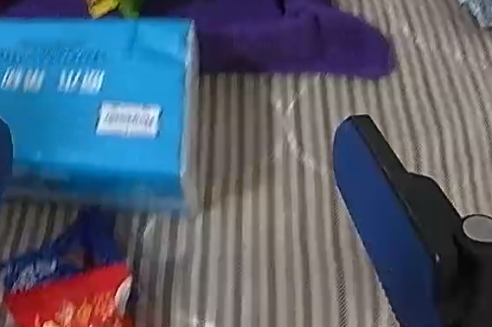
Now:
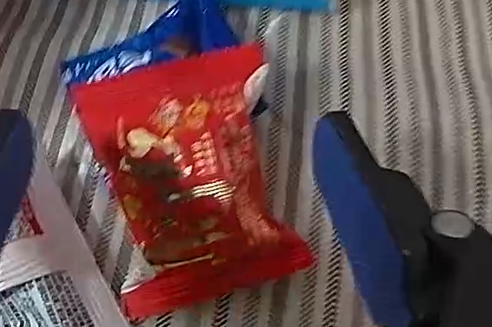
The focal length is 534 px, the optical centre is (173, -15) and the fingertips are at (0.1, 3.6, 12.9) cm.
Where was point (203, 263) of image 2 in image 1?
out of view
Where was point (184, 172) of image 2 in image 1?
out of view
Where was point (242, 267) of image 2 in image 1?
out of view
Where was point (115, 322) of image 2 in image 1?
out of view
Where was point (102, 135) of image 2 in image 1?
[27, 325]
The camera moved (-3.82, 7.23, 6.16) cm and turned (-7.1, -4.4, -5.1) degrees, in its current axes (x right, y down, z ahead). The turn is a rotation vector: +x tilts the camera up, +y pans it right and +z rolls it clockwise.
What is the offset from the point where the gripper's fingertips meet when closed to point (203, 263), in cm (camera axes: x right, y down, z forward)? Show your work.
Same point in image 1: out of view, so can't triangulate
Depth by eye: about 13.1 cm
Right of the camera: about 0.8 cm
Down from the camera: about 7.6 cm
From the fingertips = (right, down, depth) - fingertips = (0.8, 7.6, 13.1) - (0.1, 3.6, 12.9) = (0.7, 4.0, 0.2) cm
Between the fingers? no
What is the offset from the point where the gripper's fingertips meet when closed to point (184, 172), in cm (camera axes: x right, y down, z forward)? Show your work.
Same point in image 1: out of view, so can't triangulate
Depth by eye: about 13.3 cm
Right of the camera: about 0.3 cm
Down from the camera: about 4.9 cm
From the fingertips = (right, down, depth) - fingertips = (0.3, 4.9, 13.3) - (0.1, 3.6, 12.9) = (0.2, 1.3, 0.4) cm
Between the fingers? maybe
